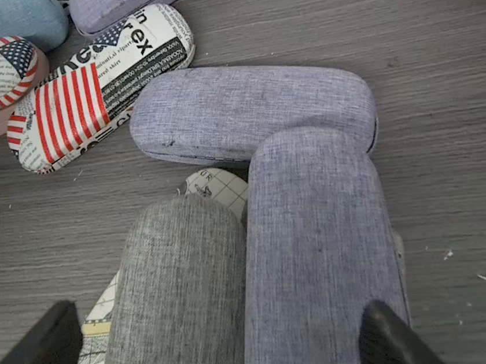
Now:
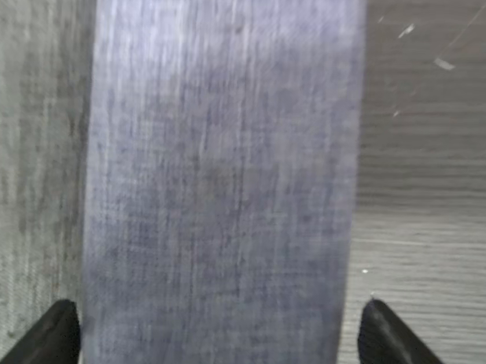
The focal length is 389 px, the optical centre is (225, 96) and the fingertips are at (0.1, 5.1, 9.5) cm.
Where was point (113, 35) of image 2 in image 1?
[257, 257]
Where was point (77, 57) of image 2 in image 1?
[235, 273]
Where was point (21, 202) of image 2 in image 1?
out of view
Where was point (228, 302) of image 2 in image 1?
out of view
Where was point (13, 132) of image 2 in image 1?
[203, 318]
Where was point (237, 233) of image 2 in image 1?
out of view
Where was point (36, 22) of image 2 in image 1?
[217, 254]
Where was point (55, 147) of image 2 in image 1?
[223, 331]
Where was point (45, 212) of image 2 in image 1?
out of view
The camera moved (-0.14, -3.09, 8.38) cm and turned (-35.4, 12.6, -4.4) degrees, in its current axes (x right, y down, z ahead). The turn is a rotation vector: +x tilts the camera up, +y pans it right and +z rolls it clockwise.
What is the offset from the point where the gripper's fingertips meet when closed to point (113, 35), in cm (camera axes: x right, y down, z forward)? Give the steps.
Same point in image 1: (257, 257)
Lens distortion: small
With the camera's turn undone = (257, 257) rotated by (35.4, -12.6, 4.4) degrees = (166, 5)
Shift in x = 166 − 113 = 53 px
Pixels from centre = 166 − 225 = -59 px
Depth = (focal length × move right − pixels from centre × move ahead) ÷ shift = (389 × (-0.14) − (-59) × 8.38) ÷ 53 = (-54.46 − (-494.42)) ÷ 53 = 439.96 ÷ 53 = 8.3 cm
Right of the camera = (x − centre x) × depth ÷ focal length = (113 − 225) × 8.3 ÷ 389 = -2.4 cm
Down from the camera = (y − centre y) × depth ÷ focal length = (35 − 96) × 8.3 ÷ 389 = -1.3 cm
From the fingertips = (right, down, depth) − fingertips = (-2.4, -1.3, 8.3) − (0.1, 5.1, 9.5) = (-2.5, -6.4, -1.2) cm
Between the fingers? no
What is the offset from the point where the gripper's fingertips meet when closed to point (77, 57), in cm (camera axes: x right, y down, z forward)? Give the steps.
Same point in image 1: (235, 273)
Lens distortion: small
With the camera's turn undone = (235, 273) rotated by (35.4, -12.6, 4.4) degrees = (144, 18)
Shift in x = 144 − 77 = 67 px
Pixels from centre = 144 − 225 = -81 px
Depth = (focal length × move right − pixels from centre × move ahead) ÷ shift = (389 × (-0.14) − (-81) × 8.38) ÷ 67 = (-54.46 − (-678.78)) ÷ 67 = 624.32 ÷ 67 = 9.3 cm
Right of the camera = (x − centre x) × depth ÷ focal length = (77 − 225) × 9.3 ÷ 389 = -3.5 cm
Down from the camera = (y − centre y) × depth ÷ focal length = (57 − 96) × 9.3 ÷ 389 = -0.9 cm
From the fingertips = (right, down, depth) − fingertips = (-3.5, -0.9, 9.3) − (0.1, 5.1, 9.5) = (-3.6, -6.0, -0.2) cm
Between the fingers? no
